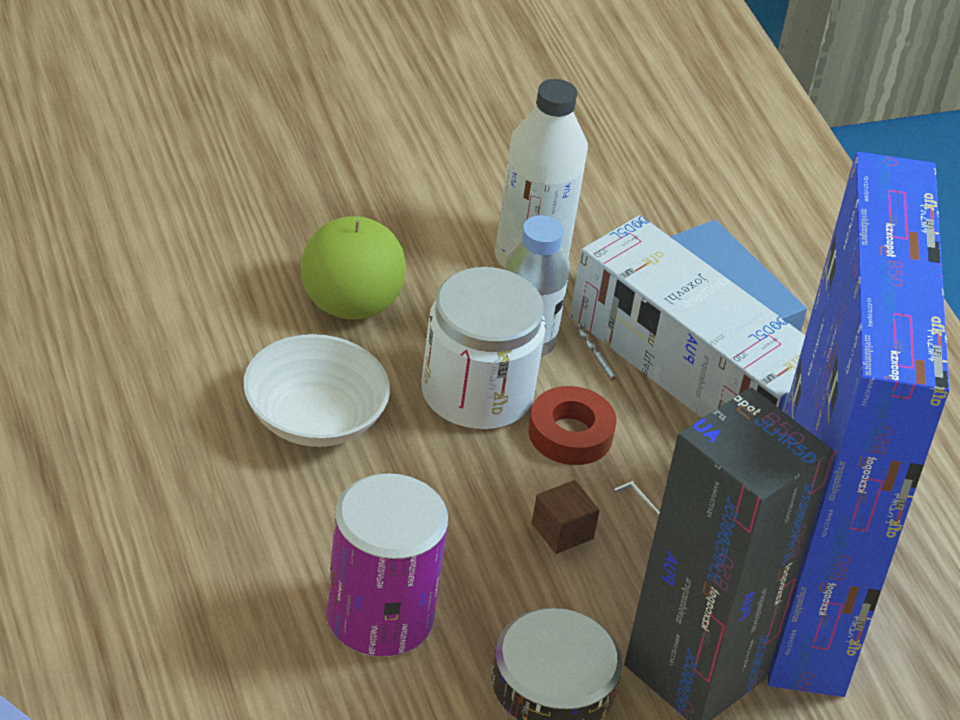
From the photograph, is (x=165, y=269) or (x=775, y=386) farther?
(x=165, y=269)

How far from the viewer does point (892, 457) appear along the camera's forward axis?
1479mm

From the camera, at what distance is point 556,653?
5.246 feet

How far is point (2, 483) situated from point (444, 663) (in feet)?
1.13

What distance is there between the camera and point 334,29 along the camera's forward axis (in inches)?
83.64

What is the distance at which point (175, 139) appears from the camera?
1.99 meters

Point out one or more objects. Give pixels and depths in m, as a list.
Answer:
- bottle (543, 167): 1.837 m
- jar (483, 348): 1.729 m

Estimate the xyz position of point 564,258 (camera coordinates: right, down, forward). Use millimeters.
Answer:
(63, -76, 1804)

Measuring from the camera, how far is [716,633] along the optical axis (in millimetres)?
1545

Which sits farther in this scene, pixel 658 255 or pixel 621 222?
pixel 621 222

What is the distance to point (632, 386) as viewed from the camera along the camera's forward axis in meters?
1.84

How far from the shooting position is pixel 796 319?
1.89 metres

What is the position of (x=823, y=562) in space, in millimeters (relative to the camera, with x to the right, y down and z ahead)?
(222, 131, 1551)

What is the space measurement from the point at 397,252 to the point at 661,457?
25.4 cm

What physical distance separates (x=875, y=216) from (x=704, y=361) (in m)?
0.28

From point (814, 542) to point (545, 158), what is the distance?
0.43m

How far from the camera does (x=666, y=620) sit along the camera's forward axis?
5.187 feet

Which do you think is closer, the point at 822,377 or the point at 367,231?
the point at 822,377
